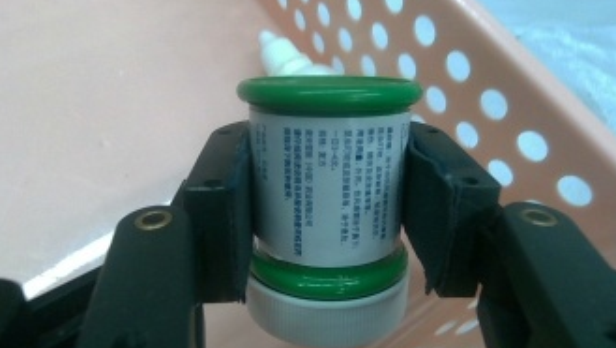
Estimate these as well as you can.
[request] Checking: how far is the small green-rimmed jar at x=330, y=204 from my camera right now (m)?
[reply] 0.088 m
[request] Which one is more distant from the lens: the point at x=504, y=203 or the point at x=90, y=43?
[reply] the point at x=90, y=43
[request] Which is closest to the camera between the point at x=330, y=210 and the point at x=433, y=2?
[reply] the point at x=330, y=210
[request] What's the depth of the point at x=311, y=53 in this frame (m)?
[reply] 0.184 m
[request] Compute the depth of the point at x=137, y=246 in camera coordinates. Answer in m.
[reply] 0.069 m
[request] how far away is the point at x=19, y=21 from the camera in this shot
Answer in m.
[reply] 0.194 m
[request] Measure the straight-line distance from the small green-rimmed jar at x=330, y=204 to the point at x=504, y=203. Answer in m.
[reply] 0.065 m
[request] Can you estimate how far the point at x=137, y=246 is from the point at x=311, y=53 (m)?
[reply] 0.137 m
